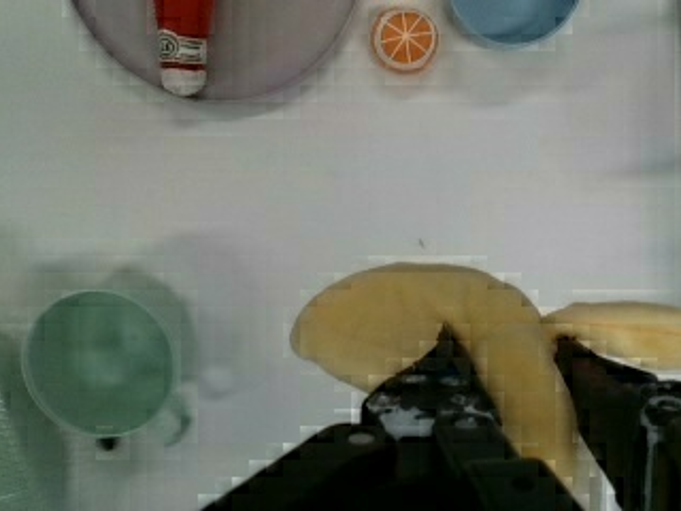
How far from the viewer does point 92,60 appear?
23.23 inches

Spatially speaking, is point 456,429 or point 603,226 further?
point 603,226

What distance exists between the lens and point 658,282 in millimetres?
547

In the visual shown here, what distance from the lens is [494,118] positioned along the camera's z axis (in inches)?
22.28

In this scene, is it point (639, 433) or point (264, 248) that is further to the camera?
point (264, 248)

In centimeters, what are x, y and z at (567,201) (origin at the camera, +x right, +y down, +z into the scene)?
(19.7, -4.7, 56.0)

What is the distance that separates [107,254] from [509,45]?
392 millimetres

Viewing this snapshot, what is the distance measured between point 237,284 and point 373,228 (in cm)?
12.9

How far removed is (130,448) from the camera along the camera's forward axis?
1.895 feet

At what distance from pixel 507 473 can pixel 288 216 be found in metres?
0.503

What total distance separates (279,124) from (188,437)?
0.281 m

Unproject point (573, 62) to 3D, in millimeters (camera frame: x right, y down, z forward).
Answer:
(204, -169, 564)

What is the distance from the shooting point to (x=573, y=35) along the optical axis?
0.565 metres

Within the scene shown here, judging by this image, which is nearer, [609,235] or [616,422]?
[616,422]

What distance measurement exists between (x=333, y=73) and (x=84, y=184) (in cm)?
23.9

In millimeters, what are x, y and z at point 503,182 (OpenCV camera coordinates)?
(143, -64, 568)

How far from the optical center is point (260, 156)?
58.2cm

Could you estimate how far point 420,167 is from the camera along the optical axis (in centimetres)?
57.5

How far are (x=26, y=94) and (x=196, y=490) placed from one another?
0.373 meters

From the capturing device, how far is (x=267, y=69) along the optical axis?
1.850 ft

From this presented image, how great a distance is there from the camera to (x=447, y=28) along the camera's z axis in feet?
1.869
